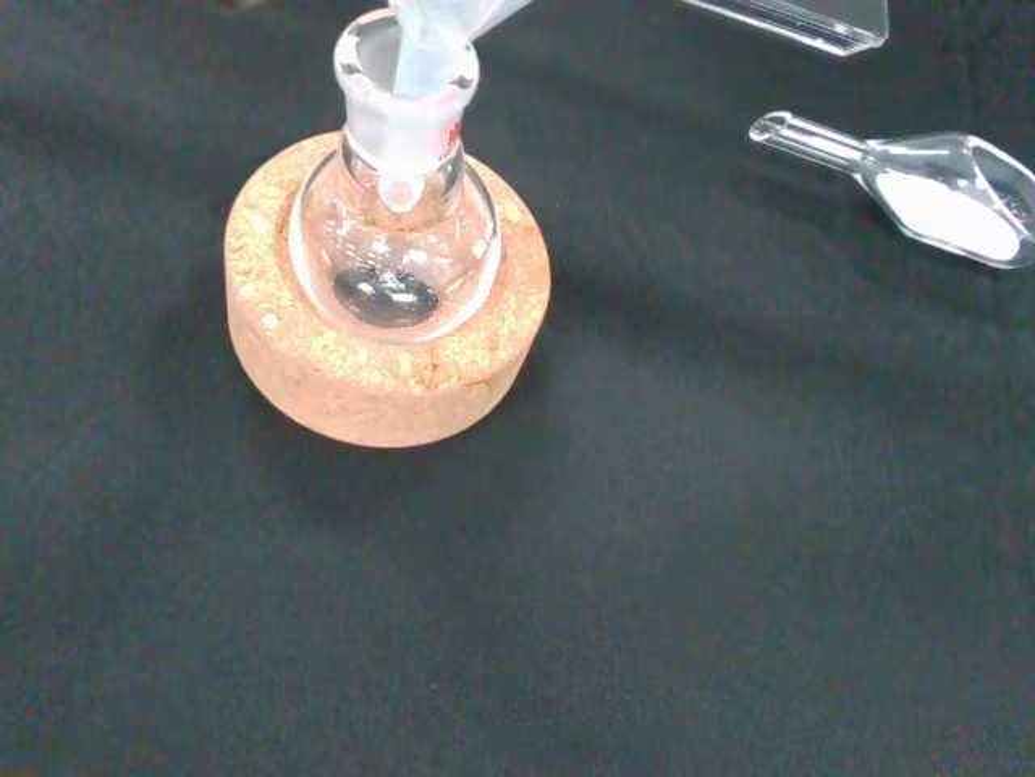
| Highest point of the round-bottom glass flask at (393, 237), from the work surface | 9.0 centimeters |
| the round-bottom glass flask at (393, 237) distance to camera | 22.1 centimeters |
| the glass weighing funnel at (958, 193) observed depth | 32.5 centimeters |
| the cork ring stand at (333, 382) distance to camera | 22.1 centimeters |
